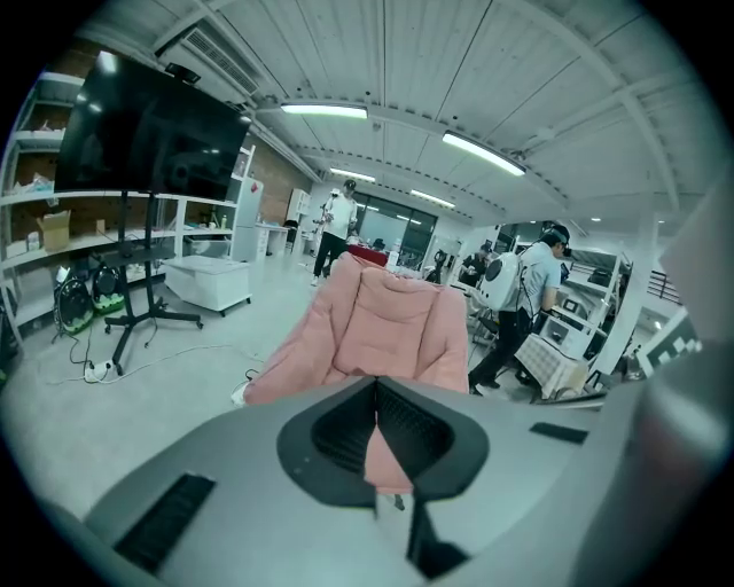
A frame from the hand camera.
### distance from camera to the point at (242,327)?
1.28 m

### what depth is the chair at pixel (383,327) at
0.76 m

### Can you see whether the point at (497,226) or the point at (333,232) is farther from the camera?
the point at (497,226)

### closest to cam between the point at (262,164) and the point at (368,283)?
the point at (368,283)

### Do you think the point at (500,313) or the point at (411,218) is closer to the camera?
the point at (500,313)

